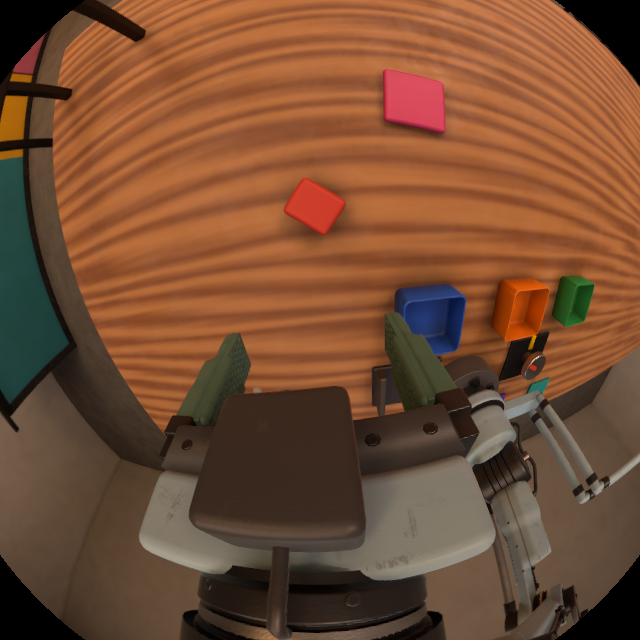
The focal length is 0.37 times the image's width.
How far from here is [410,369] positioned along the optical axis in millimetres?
100

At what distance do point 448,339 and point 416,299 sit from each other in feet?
0.387

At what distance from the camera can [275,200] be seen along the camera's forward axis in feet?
0.906

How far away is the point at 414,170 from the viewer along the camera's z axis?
25.2 cm

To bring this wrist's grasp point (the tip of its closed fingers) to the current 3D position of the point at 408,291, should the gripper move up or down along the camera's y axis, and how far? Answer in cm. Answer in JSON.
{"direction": "up", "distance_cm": 5.3}

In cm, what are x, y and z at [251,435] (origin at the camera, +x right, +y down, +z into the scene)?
(-1.4, 2.4, 4.4)

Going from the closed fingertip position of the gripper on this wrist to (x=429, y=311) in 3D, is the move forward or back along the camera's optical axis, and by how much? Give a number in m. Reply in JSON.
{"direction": "forward", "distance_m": 0.187}

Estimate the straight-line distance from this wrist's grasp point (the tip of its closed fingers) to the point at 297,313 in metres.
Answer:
0.199

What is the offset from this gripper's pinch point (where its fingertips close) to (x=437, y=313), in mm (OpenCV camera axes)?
(189, -24, 189)

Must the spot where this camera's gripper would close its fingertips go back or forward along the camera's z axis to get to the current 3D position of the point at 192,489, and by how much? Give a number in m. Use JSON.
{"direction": "back", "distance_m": 0.108}

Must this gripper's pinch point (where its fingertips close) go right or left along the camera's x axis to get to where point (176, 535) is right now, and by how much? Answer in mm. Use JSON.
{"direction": "left", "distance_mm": 33}

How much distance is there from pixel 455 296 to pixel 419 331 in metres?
0.096

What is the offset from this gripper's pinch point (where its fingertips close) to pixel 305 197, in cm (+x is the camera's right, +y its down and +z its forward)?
(-1.2, -15.2, 8.7)

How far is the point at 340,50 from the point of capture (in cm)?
16.7

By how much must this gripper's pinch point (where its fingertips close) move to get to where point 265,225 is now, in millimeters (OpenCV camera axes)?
(-67, -138, 134)

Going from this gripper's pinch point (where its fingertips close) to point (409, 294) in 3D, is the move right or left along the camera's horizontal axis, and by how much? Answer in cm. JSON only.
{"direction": "right", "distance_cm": 12.4}

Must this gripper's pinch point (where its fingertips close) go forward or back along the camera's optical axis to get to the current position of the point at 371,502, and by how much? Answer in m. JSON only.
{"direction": "back", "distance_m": 0.113}

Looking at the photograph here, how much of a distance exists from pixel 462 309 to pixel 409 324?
3.49 inches

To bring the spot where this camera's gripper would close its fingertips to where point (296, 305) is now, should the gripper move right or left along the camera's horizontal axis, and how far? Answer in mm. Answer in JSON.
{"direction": "left", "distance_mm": 30}

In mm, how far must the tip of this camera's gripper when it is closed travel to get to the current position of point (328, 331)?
210
